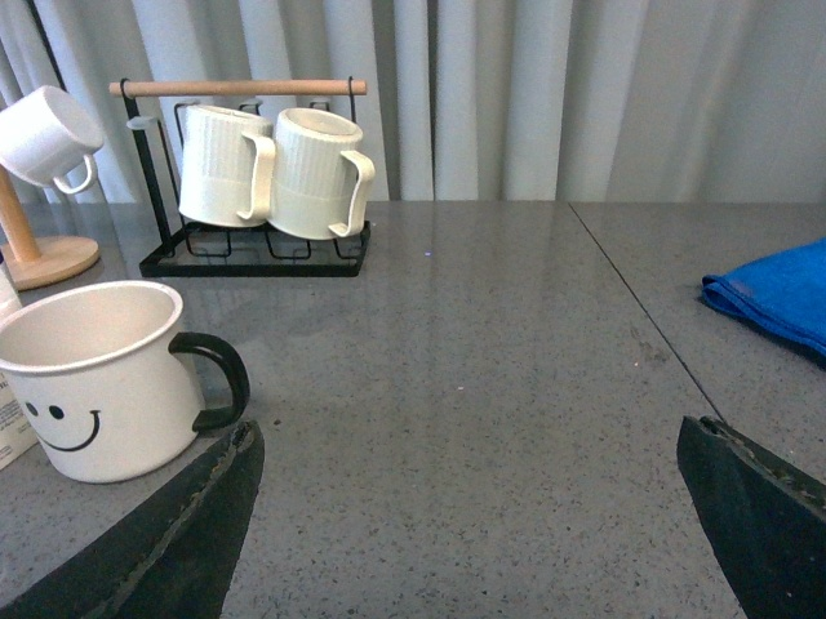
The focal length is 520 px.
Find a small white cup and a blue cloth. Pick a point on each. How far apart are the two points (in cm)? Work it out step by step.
Small white cup: pixel (227, 142), depth: about 44.8 cm
Blue cloth: pixel (776, 290), depth: about 42.7 cm
Difference across the image: about 48.5 cm
Depth difference = 44.8 - 42.7 = 2.1 cm
Distance = sqrt(difference across the image^2 + depth difference^2) = sqrt(48.5^2 + 2.1^2) = 48.5 cm
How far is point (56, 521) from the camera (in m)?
0.270
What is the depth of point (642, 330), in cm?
42.7
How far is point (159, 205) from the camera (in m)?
0.548
